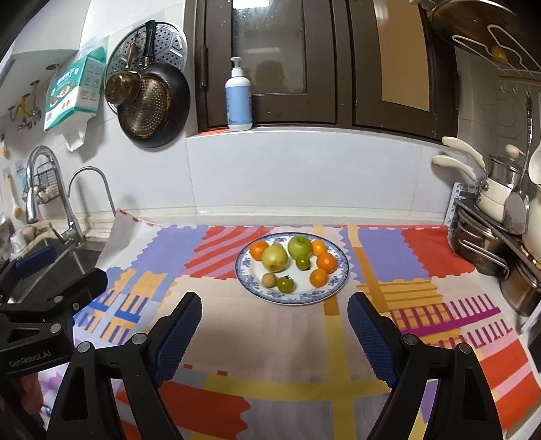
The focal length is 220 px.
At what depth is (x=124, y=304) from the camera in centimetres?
31.9

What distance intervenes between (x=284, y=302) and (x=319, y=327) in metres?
0.067

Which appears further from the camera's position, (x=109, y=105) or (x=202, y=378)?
(x=109, y=105)

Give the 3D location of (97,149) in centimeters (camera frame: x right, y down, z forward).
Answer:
(-54.6, -23.3, 50.1)

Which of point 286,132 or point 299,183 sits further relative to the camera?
point 299,183

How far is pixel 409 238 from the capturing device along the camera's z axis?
47.5 centimetres

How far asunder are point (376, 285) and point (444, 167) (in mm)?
389

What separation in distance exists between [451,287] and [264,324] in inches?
15.03

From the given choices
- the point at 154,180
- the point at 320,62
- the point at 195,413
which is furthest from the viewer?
the point at 154,180

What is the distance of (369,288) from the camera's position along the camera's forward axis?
13.70 inches

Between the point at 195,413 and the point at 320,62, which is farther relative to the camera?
the point at 320,62

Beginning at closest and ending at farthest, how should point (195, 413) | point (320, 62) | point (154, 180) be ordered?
1. point (195, 413)
2. point (320, 62)
3. point (154, 180)

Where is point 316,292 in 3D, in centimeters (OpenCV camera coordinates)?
(7.6, 11.9, 33.8)

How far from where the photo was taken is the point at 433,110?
0.430 metres

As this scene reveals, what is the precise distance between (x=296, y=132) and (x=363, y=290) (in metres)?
0.353

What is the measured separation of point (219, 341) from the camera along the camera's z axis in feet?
0.880

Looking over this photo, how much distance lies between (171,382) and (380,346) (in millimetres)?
268

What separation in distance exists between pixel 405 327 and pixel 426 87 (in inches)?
24.03

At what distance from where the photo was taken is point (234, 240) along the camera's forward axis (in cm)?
51.4

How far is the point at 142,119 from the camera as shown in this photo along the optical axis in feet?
1.374

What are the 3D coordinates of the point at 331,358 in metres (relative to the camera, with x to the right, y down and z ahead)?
(0.080, 0.182, 0.235)

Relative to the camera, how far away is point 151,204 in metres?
0.574

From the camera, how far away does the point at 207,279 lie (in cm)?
39.2
